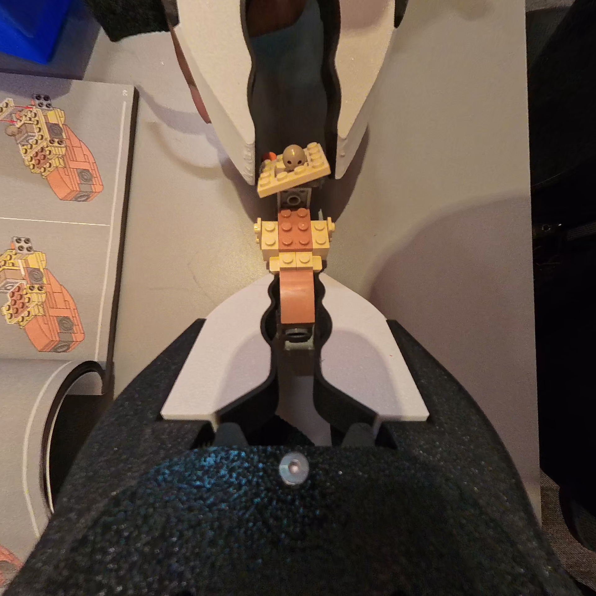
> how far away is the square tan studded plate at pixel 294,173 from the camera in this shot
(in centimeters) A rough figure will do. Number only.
11
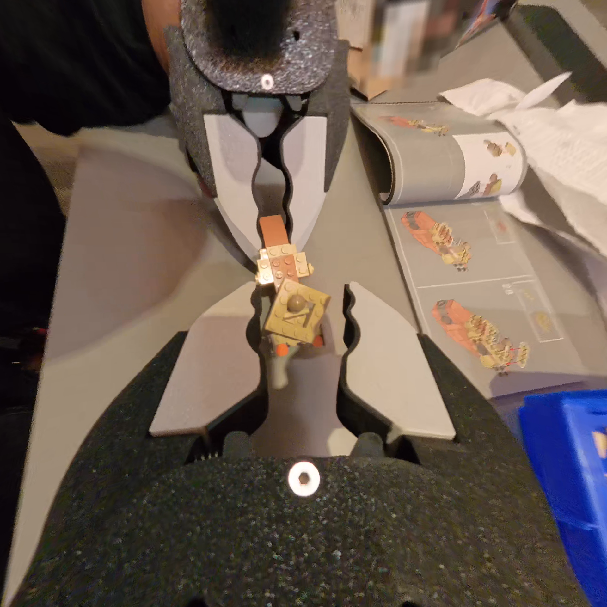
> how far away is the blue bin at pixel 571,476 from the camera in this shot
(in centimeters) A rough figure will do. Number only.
14
